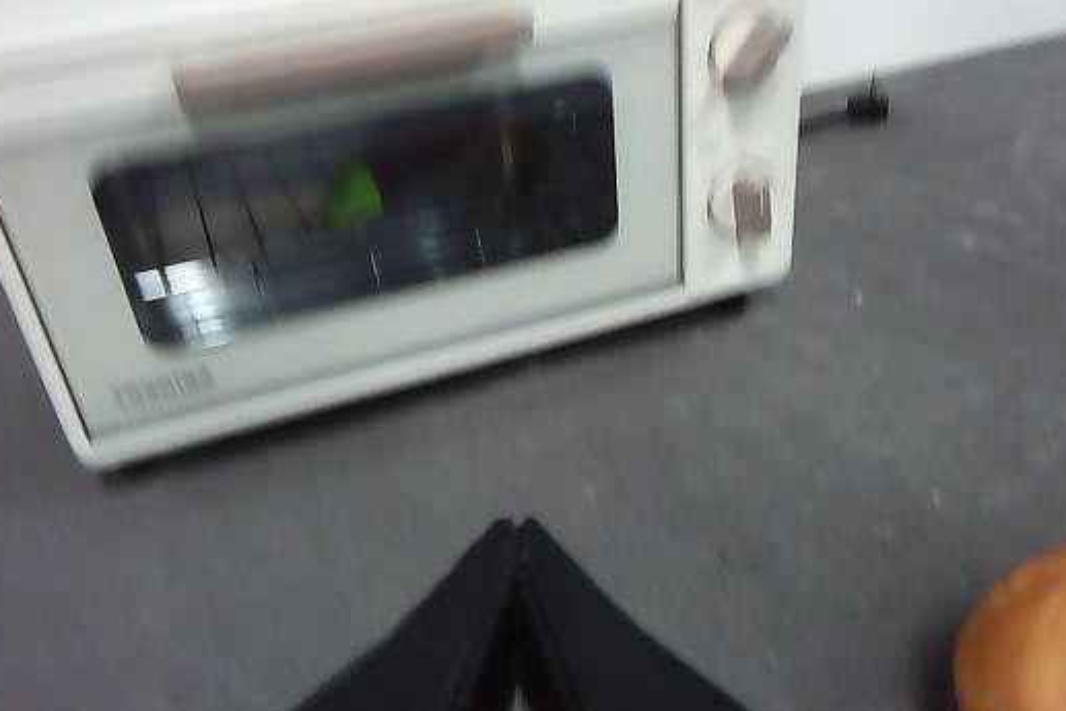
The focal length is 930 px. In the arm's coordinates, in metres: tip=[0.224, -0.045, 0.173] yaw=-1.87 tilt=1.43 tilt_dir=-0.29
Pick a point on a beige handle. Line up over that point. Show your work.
Beige handle: pixel (450, 42)
Where the gripper would land: below the picture
Offset right in the picture ≈ -0.023 m
Offset up in the picture ≈ 0.272 m
Picture right, in the arm's axes = (cos(yaw), sin(yaw)) = (cos(-1.87), sin(-1.87)) = (-0.295, -0.956)
Picture up, in the arm's axes = (-sin(yaw), cos(yaw)) = (0.956, -0.295)
Move = offset right × picture right + offset up × picture up = -0.023 × (-0.295, -0.956) + 0.272 × (0.956, -0.295) = (0.267, -0.058) m
New position = tip + move = (0.224, -0.045) + (0.267, -0.058) = (0.491, -0.103) m
Length of the move = √(0.267² + (-0.058)²) = 0.273 m
Lined up before moving (within 0.02 m)? 0.273 ≥ 0.02, so no
